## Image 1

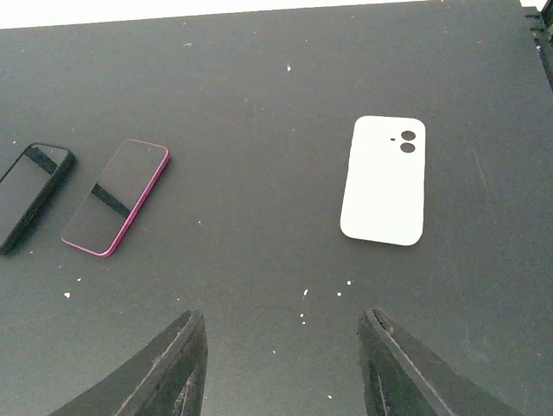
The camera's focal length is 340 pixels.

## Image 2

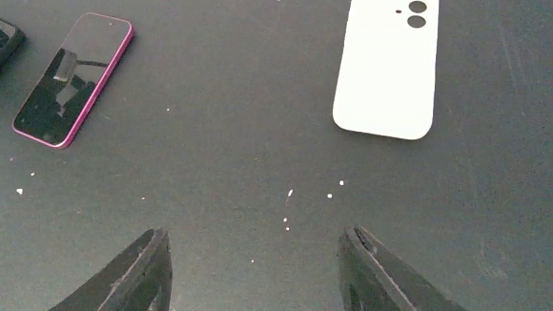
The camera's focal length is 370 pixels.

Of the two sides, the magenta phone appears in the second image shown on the left.
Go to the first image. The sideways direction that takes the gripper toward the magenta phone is left.
